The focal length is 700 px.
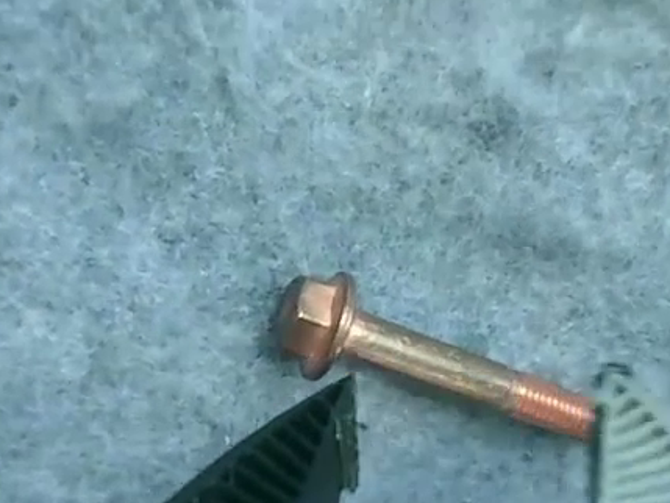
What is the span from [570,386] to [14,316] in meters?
0.108

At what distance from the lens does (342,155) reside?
129 millimetres

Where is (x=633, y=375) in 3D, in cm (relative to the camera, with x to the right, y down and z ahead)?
(6.2, 2.6, 14.3)

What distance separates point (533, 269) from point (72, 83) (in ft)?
0.292

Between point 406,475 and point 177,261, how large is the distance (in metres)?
0.064

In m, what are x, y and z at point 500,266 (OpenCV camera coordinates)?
(0.032, 0.003, 0.135)

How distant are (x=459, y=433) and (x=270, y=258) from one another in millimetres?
53

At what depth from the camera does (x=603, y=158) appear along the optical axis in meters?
0.132

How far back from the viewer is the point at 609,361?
142 millimetres

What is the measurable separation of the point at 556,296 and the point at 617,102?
0.038 metres

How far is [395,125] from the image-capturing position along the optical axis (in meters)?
0.128

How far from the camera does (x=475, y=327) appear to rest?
13.8 centimetres

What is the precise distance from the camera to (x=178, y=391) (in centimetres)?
13.5

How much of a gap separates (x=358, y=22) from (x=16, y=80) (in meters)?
0.058

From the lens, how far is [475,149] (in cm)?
13.0

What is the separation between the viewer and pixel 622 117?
0.429ft

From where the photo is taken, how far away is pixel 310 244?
0.132 meters

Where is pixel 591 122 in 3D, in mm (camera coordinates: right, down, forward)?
(48, -24, 131)
